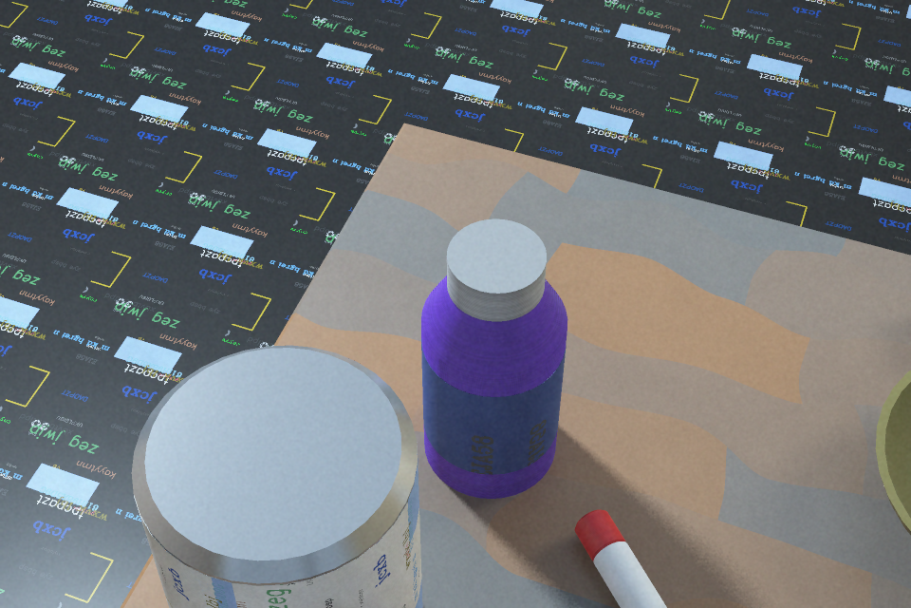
Prompt: Less than 90 cm between the lens and the bottle at (x=492, y=362)? Answer yes or no.
Response: Yes

Prompt: Depth estimate for the surface at (x=532, y=264), please. I need it in centimetres. Digits only.
Response: 42.2

Prompt: please estimate depth for the surface at (x=563, y=224)
I need it in centimetres. Digits only.
Response: 56.8

Prompt: How far away does the surface at (x=191, y=528) sit from the point where this was shot? I need it in centimetres. Digits only.
Response: 35.0

Prompt: Please tell me the depth of the surface at (x=138, y=573) as seen from the camera. I need it in centimetres. Digits only.
Response: 126.3

Prompt: Please tell me the depth of the surface at (x=29, y=342) as seen from the camera. I need it in centimetres. Digits only.
Response: 143.2

